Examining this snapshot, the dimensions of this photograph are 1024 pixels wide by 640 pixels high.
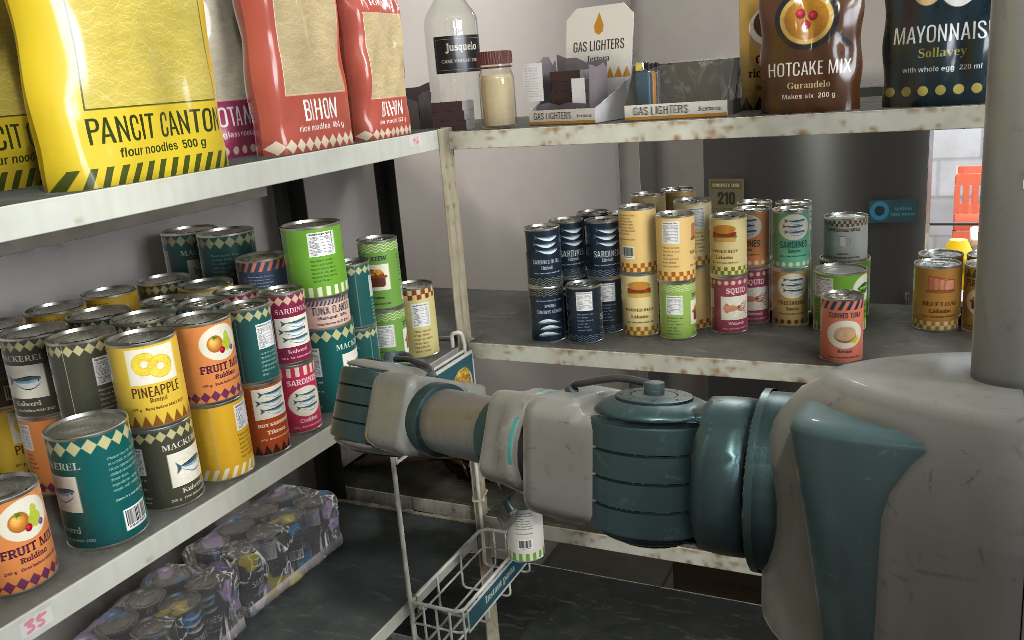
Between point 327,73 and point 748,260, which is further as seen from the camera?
point 748,260

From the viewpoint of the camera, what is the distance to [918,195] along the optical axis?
235.6 cm

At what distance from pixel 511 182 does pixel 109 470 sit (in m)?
1.633

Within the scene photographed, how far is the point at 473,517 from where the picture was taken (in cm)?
150.3

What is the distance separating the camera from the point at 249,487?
3.175 feet

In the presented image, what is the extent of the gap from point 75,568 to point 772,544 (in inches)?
23.94

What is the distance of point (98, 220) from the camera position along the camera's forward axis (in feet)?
2.560

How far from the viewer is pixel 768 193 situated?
8.215 ft

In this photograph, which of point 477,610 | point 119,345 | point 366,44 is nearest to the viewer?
point 119,345

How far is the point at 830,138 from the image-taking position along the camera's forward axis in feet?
7.850

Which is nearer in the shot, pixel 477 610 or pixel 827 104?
pixel 827 104

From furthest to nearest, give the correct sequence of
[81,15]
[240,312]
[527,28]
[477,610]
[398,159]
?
[527,28]
[398,159]
[477,610]
[240,312]
[81,15]

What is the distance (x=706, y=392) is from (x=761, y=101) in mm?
2345

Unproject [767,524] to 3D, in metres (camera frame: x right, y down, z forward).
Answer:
(0.164, 0.131, 0.574)

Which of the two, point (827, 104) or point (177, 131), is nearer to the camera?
point (177, 131)

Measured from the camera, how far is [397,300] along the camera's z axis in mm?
1236

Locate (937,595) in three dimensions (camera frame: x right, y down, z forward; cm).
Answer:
(21.9, 14.2, 46.1)

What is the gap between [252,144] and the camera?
3.513ft

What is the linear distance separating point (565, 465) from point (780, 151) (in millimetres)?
2007

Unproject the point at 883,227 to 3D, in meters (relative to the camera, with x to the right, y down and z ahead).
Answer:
(0.998, -0.249, 2.405)

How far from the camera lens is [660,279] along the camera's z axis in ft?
4.269

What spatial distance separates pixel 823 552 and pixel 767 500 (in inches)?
2.70

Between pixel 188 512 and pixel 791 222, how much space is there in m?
0.889
